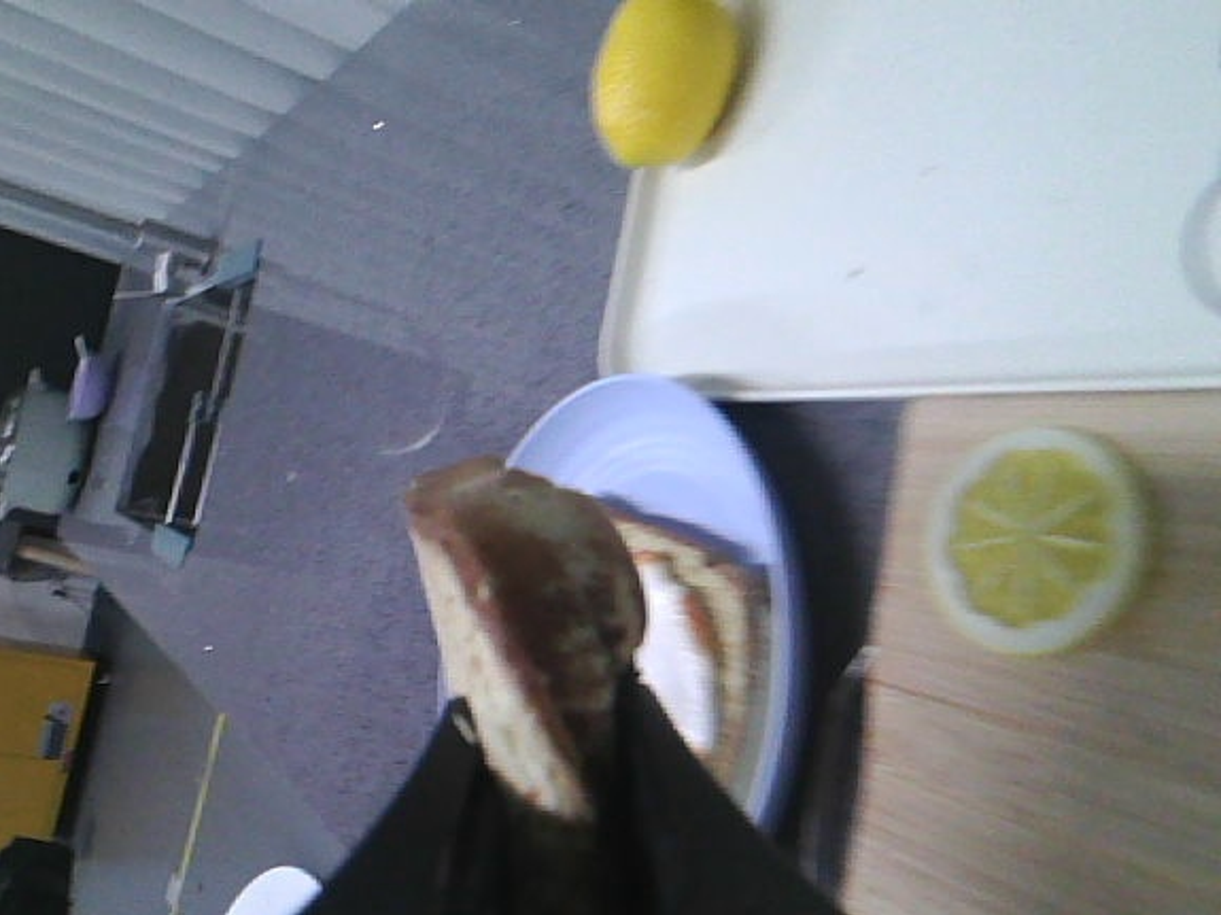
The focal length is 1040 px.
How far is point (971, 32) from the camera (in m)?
0.343
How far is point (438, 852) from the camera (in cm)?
8.1
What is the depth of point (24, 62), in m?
1.151
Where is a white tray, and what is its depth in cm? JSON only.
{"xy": [950, 196], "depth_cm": 33.3}
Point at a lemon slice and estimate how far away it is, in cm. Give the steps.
Pixel: (1039, 521)
Endpoints: (1037, 427), (1037, 652)
Size in the image = 652 - 427 = 225 px
Actual size ~ 5.7 cm
Distance from the camera = focal length * actual size / size in the image = 1040 * 5.7 / 225 = 26.3 cm
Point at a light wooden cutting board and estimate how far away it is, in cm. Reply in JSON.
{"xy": [1039, 829], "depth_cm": 24.7}
